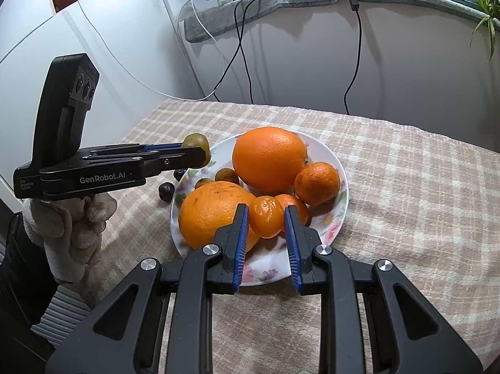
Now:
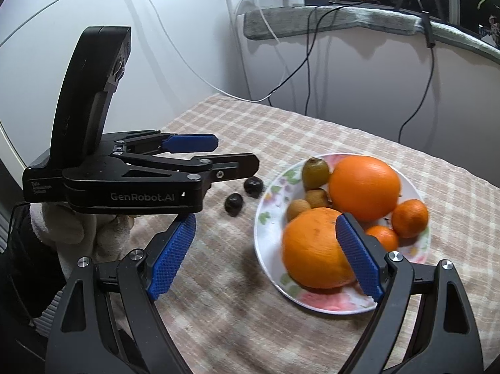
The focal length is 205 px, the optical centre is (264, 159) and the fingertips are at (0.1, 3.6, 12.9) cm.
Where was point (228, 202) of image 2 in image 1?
[160, 191]
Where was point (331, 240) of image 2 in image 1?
[207, 207]
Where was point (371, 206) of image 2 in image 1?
[267, 175]
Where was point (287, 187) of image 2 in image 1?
[203, 170]
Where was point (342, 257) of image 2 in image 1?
[217, 222]
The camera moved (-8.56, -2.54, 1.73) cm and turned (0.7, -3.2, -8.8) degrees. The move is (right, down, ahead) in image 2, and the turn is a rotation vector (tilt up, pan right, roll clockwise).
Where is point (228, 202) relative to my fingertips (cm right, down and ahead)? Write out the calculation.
Match in image 1: (160, 191)
Lens distortion: too large to triangulate
Depth by eye: about 23.0 cm
Right of the camera: about -4.1 cm
Down from the camera: about 5.0 cm
Offset = (right, down, depth) - fingertips = (-4.1, 5.0, 23.0) - (0.1, 3.6, 12.9) = (-4.2, 1.4, 10.1) cm
Would the fingertips close on that exact spot? no
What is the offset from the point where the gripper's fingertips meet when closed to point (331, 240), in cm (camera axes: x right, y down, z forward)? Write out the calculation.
Match in image 1: (207, 207)
Lens distortion: too large to triangulate
Depth by eye: about 12.8 cm
Right of the camera: about 4.7 cm
Down from the camera: about 5.6 cm
Offset = (right, down, depth) - fingertips = (4.7, 5.6, 12.8) - (0.1, 3.6, 12.9) = (4.6, 2.0, -0.1) cm
Would the fingertips close on that exact spot? no
